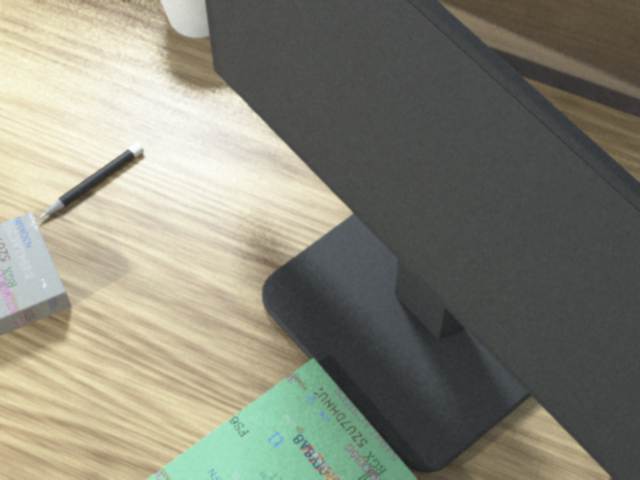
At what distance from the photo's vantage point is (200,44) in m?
1.24

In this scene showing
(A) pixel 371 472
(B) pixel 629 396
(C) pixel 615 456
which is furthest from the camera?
(A) pixel 371 472

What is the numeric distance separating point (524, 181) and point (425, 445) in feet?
1.09

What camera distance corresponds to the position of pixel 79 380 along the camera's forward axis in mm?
1081

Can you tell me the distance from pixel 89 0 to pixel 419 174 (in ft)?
1.67

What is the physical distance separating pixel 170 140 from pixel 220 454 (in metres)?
0.31

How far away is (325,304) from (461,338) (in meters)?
0.12

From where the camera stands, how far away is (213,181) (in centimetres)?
117.1

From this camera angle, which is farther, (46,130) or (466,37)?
(46,130)

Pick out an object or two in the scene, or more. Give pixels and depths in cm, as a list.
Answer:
- pen (96,178): 116.3 cm

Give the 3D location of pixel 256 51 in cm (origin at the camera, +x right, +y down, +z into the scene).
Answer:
(-4.8, -14.3, 100.2)

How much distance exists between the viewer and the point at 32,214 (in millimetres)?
1124

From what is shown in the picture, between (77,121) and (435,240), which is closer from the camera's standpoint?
(435,240)

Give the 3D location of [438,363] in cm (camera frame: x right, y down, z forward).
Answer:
(9.7, 10.1, 107.5)

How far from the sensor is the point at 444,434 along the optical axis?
3.431ft

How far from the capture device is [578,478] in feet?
3.41

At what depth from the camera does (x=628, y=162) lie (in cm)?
117.8

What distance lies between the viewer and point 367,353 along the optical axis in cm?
108.0
